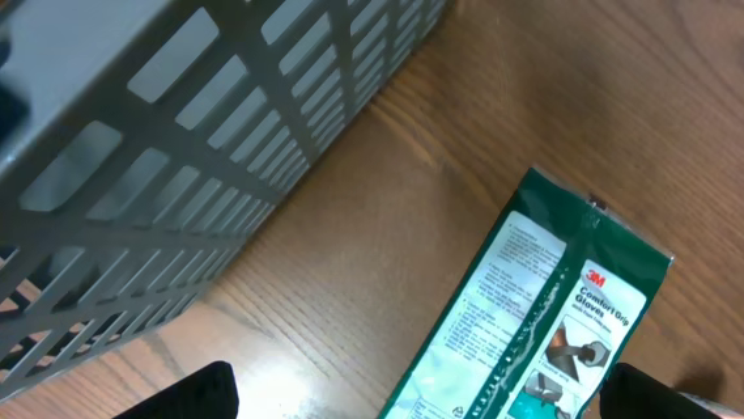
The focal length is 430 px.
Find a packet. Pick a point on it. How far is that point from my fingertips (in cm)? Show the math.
Where the fingertips would meet: at (412, 387), depth ≈ 9.5 cm
Packet: at (562, 279), depth ≈ 33.1 cm
Ahead = object depth − fingertip depth = 33.1 − 9.5 = 23.6 cm
Right of the fingertips ≈ 11.5 cm
Down from the fingertips ≈ -0.1 cm
Distance = √(ahead² + right² + down²) = √(23.6² + 11.5² + (-0.1)²) = 26.3 cm
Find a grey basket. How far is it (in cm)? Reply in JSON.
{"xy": [147, 170], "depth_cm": 12.6}
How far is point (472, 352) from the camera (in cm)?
32.1
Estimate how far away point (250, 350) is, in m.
0.325
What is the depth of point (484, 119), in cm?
35.2
